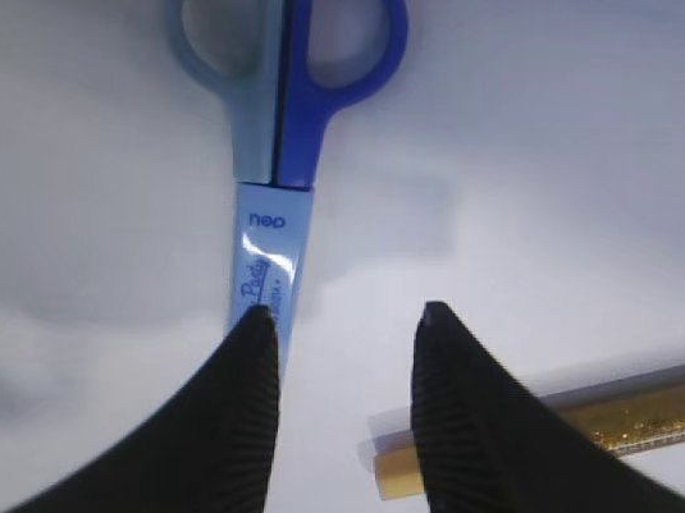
Query: If paper is unrolled rightward across the image from beyond both, which of the blue plastic scissors at 278,100 or the gold glitter glue pen at 625,413 vanishes under it first?
Result: the blue plastic scissors
Query: If y coordinates were measured upward from the bottom edge of the photo, which of the blue plastic scissors at 278,100 or the gold glitter glue pen at 625,413 would have the larger y?
Result: the blue plastic scissors
Query: A person facing the same way as the camera: which side of the blue plastic scissors at 278,100 is the gold glitter glue pen at 625,413 on for them, right or left?
Result: right
